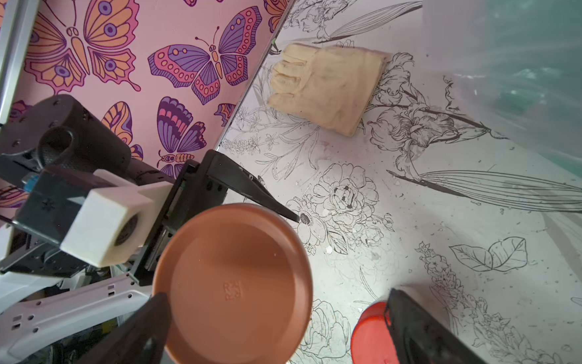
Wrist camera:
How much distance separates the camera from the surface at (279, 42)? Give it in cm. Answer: 52.3 cm
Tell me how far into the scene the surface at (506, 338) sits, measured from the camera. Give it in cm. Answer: 25.2 cm
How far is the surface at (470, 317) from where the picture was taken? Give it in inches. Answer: 10.6 in
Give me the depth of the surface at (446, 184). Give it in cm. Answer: 30.0 cm
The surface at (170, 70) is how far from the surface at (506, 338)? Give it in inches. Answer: 27.1 in
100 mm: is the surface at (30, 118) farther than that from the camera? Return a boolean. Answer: true
